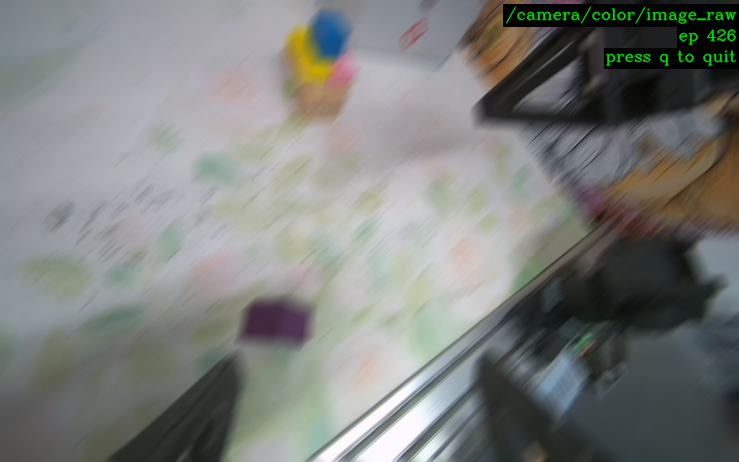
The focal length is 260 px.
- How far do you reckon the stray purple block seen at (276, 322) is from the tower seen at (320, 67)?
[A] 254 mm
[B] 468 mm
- A
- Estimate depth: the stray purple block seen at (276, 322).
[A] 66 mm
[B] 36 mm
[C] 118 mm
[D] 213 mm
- D
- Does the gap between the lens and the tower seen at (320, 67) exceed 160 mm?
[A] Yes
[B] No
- A
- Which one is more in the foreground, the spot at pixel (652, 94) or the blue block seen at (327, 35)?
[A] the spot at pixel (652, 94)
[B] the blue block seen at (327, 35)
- A
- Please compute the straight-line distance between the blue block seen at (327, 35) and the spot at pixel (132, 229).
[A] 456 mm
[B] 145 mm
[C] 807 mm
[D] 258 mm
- D
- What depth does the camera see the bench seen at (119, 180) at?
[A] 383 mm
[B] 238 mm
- B
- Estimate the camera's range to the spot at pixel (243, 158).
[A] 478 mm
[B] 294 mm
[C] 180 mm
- B
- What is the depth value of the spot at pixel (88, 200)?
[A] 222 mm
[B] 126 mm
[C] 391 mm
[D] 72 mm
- A
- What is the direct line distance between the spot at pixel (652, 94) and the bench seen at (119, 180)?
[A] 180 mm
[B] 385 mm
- B
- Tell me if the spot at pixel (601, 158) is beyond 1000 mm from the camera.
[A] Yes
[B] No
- B
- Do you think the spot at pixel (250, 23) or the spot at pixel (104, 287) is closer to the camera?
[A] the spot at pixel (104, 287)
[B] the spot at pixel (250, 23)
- A
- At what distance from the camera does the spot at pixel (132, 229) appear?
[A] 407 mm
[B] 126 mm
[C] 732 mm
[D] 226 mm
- D
